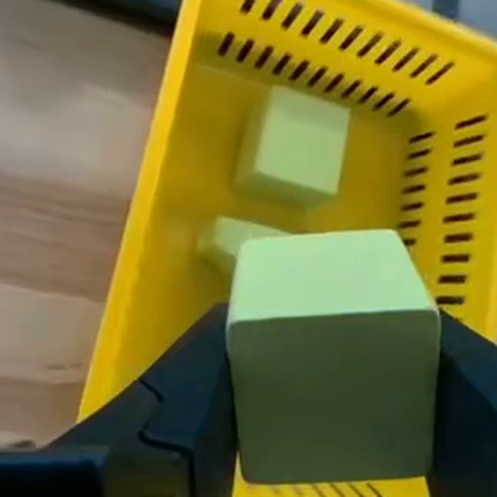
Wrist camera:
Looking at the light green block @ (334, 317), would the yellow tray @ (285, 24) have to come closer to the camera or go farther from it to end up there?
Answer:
closer
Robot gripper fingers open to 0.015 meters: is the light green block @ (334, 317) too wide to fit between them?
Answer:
yes
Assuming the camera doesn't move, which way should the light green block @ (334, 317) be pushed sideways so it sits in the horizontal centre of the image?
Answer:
left
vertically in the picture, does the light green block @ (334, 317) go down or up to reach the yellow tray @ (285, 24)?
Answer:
up
